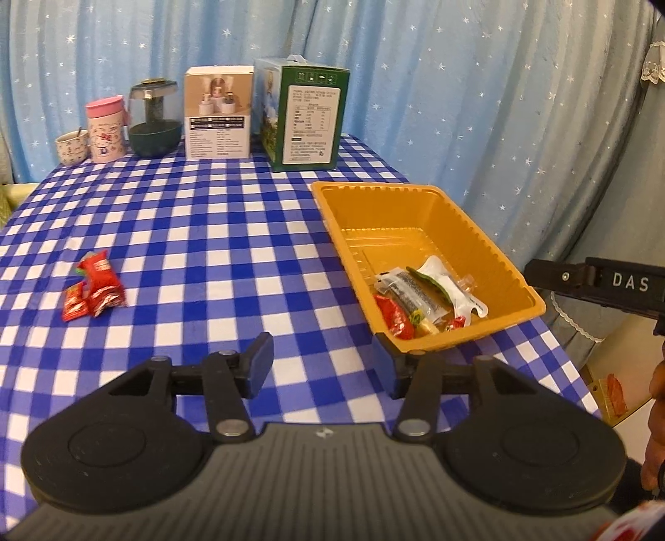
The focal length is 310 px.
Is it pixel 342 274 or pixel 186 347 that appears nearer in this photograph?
pixel 186 347

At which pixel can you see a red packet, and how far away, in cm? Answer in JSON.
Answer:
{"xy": [395, 318], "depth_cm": 28.2}

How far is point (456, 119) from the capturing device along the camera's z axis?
2.676 ft

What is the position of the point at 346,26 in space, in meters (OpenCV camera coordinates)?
(0.056, -0.583, 0.603)

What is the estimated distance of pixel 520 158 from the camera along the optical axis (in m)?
0.846

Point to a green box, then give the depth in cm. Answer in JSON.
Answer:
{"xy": [306, 117], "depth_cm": 50.3}

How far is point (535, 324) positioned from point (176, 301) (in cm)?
44.8

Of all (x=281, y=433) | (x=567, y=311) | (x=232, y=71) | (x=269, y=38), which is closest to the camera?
(x=281, y=433)

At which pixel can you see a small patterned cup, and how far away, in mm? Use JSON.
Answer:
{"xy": [72, 147], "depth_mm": 482}

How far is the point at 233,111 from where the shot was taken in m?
0.526

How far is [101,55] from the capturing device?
23.44 inches

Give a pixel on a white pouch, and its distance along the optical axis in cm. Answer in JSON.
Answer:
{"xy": [449, 287], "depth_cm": 34.2}

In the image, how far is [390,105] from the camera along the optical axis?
801mm

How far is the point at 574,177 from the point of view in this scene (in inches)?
33.60

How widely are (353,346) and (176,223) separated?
11.44 inches

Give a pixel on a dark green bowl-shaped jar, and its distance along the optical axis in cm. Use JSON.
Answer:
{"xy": [155, 125], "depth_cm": 53.9}

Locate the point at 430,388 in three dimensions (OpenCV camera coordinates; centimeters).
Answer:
(2.9, 3.4, 7.5)

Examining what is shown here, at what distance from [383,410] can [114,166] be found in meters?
0.647

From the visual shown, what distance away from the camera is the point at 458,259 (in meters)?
0.402

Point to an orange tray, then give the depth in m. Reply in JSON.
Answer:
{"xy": [420, 217], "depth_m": 0.468}

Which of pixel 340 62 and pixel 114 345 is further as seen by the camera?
pixel 340 62

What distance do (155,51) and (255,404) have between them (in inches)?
36.14

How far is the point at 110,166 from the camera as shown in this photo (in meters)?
0.514
